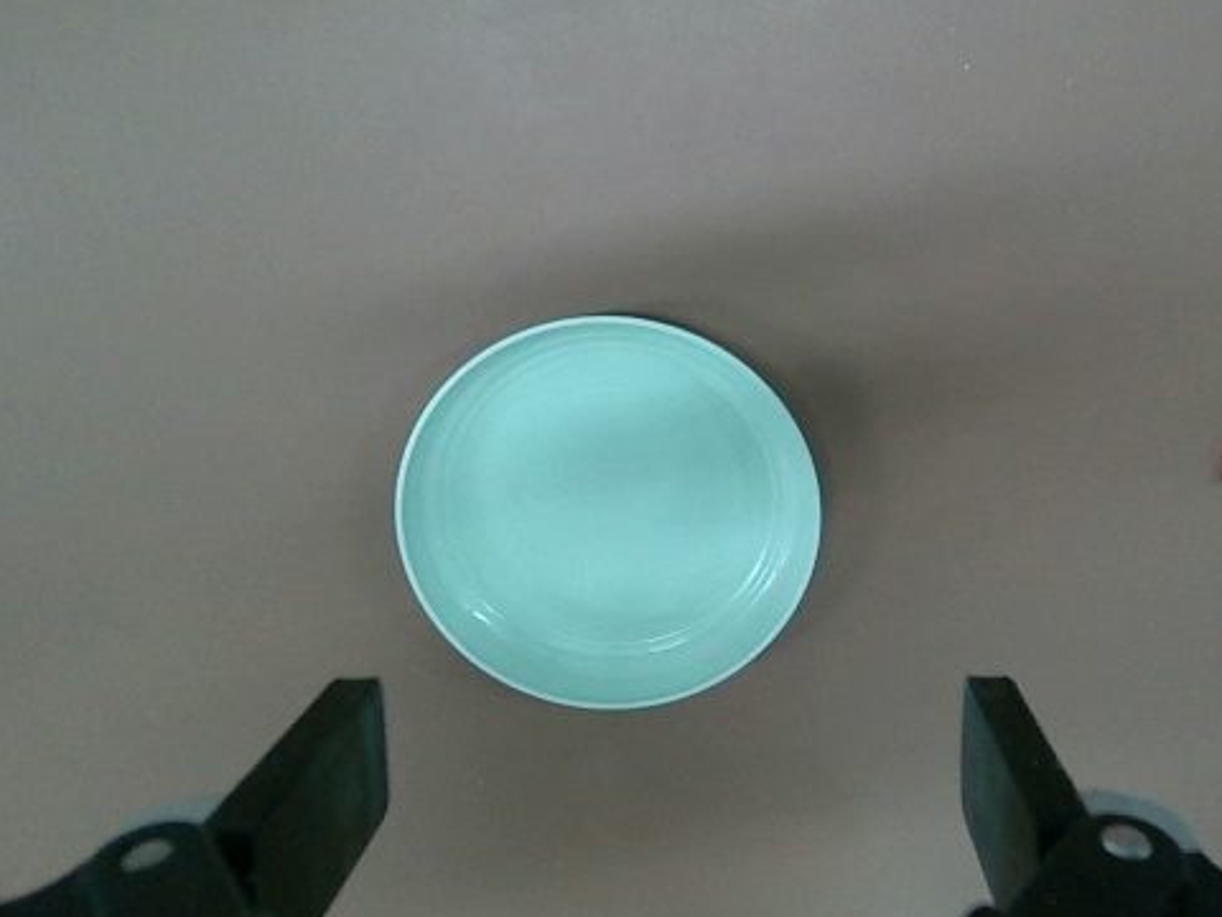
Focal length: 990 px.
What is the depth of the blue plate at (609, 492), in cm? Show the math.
True span ≈ 19.6 cm
Edge pixels: (398, 511), (818, 511)
Span in the image = 818 − 398 = 420 px
Distance from the camera = focal length × true span / span in the image = 990 × 19.6 / 420 = 46.2 cm
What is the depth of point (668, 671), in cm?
48.7
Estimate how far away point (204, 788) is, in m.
0.51
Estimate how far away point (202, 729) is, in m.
0.50
